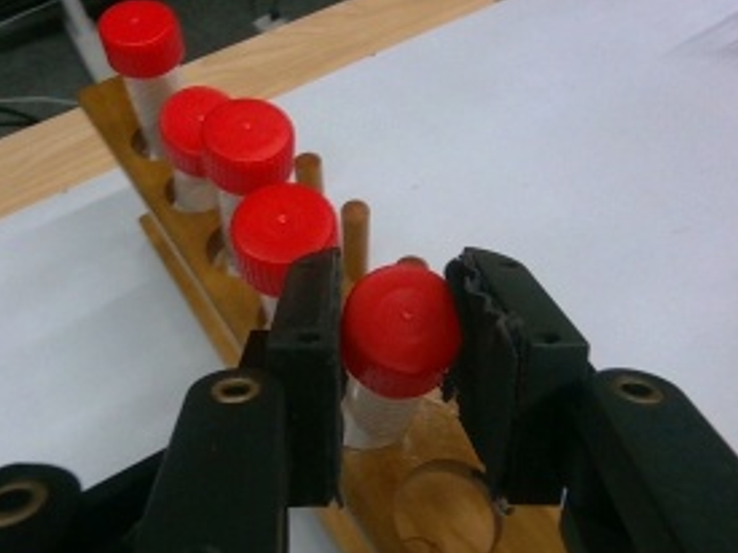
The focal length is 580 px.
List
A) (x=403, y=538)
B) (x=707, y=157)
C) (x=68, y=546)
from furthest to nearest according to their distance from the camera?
(x=707, y=157)
(x=403, y=538)
(x=68, y=546)

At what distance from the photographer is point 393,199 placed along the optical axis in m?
0.295

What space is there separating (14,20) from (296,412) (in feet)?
6.347

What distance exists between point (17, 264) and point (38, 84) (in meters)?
1.383

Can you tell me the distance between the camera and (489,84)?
1.138 feet

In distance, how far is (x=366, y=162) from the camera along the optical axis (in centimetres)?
31.1

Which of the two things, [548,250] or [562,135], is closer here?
[548,250]

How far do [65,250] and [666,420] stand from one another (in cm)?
28.3

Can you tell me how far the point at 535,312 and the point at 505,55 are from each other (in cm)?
32.4

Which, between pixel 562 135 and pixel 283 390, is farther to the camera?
pixel 562 135

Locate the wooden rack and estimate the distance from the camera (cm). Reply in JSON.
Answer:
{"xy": [476, 548], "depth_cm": 11.9}

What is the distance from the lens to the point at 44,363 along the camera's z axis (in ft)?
0.801

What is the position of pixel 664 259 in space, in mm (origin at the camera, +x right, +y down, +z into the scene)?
(134, -8, 269)

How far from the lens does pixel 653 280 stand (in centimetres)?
26.2

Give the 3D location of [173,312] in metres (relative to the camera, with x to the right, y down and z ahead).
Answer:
(-0.088, 0.016, 0.258)

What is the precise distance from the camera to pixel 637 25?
379 millimetres

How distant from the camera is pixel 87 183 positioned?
30.8 cm

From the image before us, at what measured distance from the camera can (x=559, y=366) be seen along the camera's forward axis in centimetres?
7.4

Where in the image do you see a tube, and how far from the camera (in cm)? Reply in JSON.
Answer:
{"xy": [398, 331], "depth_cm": 8.8}
